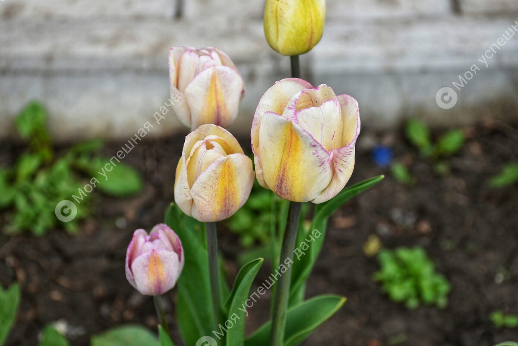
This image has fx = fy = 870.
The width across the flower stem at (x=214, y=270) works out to 0.006 m.
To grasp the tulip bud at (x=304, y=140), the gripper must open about 0.059 m.
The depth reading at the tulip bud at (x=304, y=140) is 0.408 m.
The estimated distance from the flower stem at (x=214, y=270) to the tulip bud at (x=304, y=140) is 0.141 m.
